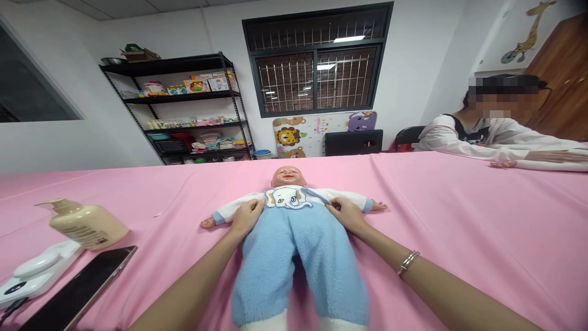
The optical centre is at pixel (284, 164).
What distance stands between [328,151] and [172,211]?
2239 millimetres

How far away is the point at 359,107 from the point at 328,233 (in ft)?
8.895

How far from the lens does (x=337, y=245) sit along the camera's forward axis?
0.809 feet

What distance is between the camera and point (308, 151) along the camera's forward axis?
7.927 feet

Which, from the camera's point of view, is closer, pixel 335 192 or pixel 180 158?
pixel 335 192

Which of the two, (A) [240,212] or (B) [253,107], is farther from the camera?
(B) [253,107]

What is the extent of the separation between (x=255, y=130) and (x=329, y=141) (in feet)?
3.780

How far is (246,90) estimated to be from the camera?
2017 millimetres

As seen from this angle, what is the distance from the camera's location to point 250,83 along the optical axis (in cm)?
194.2

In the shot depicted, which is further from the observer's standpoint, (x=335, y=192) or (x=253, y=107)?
(x=253, y=107)

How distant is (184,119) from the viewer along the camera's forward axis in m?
2.260

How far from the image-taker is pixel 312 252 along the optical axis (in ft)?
0.806

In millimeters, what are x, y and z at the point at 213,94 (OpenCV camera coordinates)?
(-915, -1210, 1897)

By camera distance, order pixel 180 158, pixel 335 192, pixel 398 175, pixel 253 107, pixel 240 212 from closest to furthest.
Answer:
pixel 240 212 → pixel 335 192 → pixel 398 175 → pixel 253 107 → pixel 180 158

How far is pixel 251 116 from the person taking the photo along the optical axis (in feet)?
7.068

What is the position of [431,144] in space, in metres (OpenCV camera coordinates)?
(0.916, -0.168, 0.911)

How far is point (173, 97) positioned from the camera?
2.033m

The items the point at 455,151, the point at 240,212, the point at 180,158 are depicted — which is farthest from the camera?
the point at 180,158

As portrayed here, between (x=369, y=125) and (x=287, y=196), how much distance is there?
2.596m

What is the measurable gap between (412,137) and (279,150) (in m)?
1.628

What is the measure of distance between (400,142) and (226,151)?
89.39 inches

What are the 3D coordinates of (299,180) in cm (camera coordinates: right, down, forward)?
(4.6, 6.2, 43.6)

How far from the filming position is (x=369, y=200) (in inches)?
15.54
